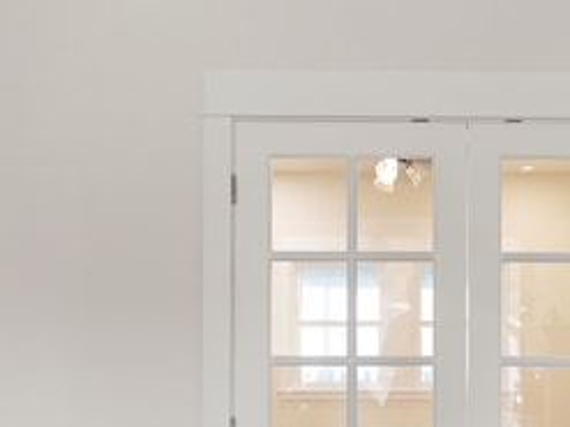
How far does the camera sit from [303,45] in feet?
7.79

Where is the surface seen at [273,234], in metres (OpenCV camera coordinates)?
(-0.02, 0.07, 2.35)

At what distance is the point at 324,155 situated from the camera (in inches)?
92.1

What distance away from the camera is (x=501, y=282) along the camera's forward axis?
85.6 inches

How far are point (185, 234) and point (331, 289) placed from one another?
19.3 inches

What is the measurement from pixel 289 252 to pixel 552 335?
2.91 feet

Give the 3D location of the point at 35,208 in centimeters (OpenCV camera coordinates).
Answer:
(-76, 0, 246)

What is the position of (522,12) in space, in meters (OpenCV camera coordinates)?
(0.76, -0.64, 2.26)

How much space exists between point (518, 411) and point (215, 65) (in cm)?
146

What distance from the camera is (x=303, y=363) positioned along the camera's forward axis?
7.44 ft

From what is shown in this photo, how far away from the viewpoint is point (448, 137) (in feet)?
7.43

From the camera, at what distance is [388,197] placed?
2294 millimetres

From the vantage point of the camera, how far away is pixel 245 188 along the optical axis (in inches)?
93.0

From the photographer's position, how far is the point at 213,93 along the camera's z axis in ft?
7.84

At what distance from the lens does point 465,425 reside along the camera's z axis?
213 centimetres

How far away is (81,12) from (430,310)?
1.45 metres

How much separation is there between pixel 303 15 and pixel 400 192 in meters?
0.64

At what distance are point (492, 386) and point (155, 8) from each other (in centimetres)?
161
